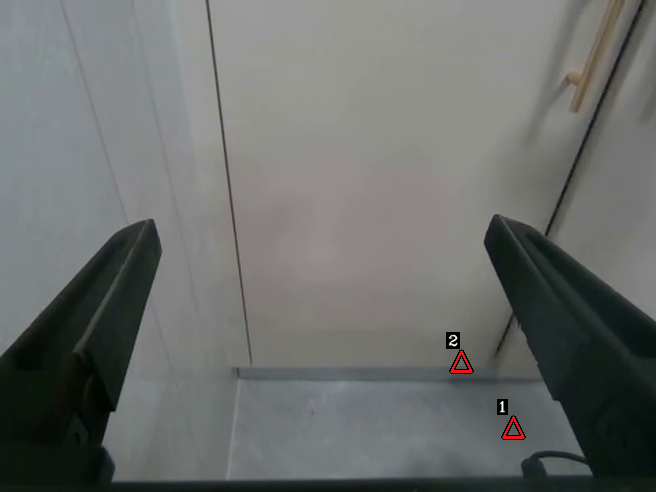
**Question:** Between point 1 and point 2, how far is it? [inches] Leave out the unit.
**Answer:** 6.3

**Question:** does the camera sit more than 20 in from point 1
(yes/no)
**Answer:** yes

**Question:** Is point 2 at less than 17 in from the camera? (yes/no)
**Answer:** no

